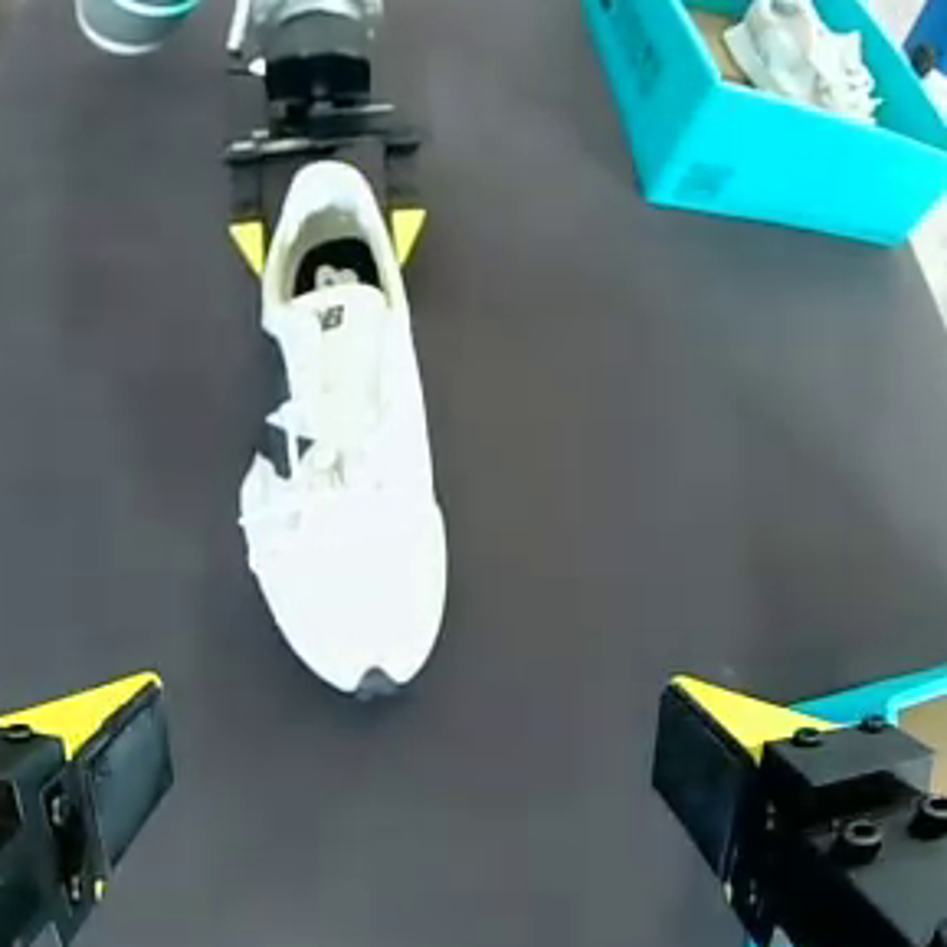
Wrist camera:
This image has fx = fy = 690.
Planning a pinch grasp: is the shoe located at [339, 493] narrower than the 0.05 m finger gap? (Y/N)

N

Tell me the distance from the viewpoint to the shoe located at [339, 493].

347 mm

